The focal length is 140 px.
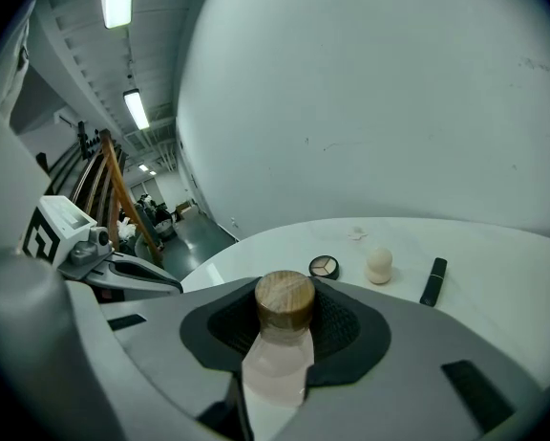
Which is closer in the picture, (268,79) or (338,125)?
(338,125)

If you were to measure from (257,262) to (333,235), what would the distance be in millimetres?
180

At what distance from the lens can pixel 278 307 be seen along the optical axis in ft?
0.246

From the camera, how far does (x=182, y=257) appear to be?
249.3cm

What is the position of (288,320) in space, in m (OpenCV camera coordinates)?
(0.007, 0.059, 0.076)

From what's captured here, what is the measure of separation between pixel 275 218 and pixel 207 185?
4.850 ft

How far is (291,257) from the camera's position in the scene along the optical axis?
296mm

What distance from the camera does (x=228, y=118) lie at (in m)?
0.682

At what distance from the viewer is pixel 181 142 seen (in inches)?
95.26

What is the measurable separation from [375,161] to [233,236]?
2.211 metres

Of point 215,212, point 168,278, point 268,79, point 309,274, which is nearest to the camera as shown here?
point 168,278

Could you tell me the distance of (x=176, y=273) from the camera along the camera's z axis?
2135 millimetres

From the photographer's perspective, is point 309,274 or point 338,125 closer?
point 309,274

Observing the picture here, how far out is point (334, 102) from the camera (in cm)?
26.9

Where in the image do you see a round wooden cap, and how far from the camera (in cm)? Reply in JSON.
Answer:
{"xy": [286, 298], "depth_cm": 7.9}

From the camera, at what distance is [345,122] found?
0.278 metres

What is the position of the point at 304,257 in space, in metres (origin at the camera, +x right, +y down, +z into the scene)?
(0.058, 0.075, 0.282)

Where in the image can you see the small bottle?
(278, 358)

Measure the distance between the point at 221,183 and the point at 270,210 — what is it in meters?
0.777
